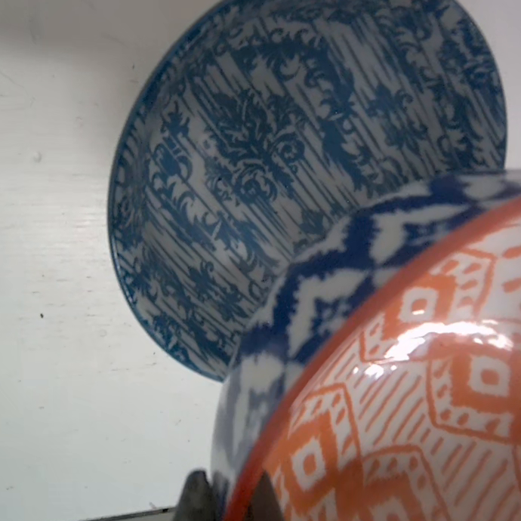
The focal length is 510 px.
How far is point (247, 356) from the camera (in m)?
0.083
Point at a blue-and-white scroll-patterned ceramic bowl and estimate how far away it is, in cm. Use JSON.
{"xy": [300, 151], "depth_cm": 18.6}
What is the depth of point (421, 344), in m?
0.143
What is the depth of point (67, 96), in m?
0.165
